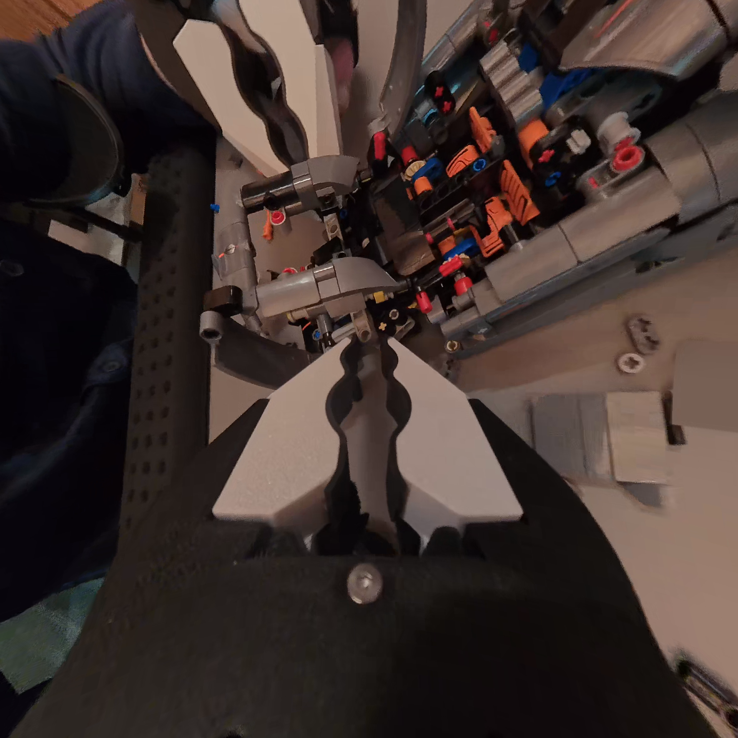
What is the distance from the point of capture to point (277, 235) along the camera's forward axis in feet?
0.802

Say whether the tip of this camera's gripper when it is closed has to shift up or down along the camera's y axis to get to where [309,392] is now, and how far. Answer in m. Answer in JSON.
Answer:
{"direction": "down", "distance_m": 0.022}

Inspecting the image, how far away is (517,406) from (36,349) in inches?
15.07

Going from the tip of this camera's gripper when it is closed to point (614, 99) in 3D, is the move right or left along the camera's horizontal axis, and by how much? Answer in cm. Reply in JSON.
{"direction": "right", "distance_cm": 6.9}

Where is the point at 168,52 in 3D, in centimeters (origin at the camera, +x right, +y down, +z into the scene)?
(-9.7, -15.4, 15.1)

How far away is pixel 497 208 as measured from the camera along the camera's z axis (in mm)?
117

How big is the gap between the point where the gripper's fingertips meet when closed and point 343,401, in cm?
5.6

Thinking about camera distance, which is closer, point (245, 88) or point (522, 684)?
point (522, 684)

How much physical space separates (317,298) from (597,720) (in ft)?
0.388

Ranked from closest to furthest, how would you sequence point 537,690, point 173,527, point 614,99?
point 537,690 < point 173,527 < point 614,99

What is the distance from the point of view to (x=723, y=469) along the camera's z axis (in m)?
0.104

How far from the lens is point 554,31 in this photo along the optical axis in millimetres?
88

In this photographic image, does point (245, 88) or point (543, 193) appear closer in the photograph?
point (543, 193)

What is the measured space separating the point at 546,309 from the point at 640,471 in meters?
0.065

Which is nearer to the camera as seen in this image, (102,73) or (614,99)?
(614,99)

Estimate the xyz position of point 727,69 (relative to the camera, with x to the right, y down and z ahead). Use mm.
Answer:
(83, -69, 72)

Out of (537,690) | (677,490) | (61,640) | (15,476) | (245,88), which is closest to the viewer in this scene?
(537,690)

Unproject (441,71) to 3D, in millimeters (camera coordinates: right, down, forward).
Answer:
(28, -116, 121)

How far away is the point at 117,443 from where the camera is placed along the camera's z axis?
28.8cm

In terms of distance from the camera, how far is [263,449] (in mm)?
78

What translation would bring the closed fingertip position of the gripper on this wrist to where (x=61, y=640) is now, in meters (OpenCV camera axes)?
(-1.412, 1.264, 1.269)

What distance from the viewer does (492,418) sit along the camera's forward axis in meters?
0.088

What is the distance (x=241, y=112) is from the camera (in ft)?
0.502

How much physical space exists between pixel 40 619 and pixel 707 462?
2.604m

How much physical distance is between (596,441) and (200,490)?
131mm

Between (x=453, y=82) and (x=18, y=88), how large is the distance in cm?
33.0

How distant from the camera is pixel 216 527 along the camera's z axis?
6.1 cm
